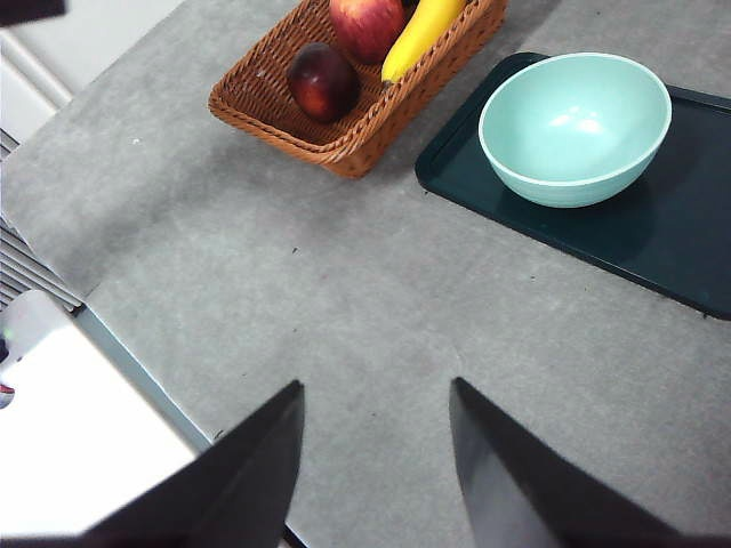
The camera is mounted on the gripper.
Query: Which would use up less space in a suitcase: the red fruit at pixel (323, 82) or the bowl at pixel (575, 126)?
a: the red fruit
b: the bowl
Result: a: the red fruit
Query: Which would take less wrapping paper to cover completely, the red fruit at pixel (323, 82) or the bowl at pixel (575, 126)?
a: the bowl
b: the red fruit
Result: b: the red fruit
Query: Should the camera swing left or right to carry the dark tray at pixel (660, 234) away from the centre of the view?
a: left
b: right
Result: a: left
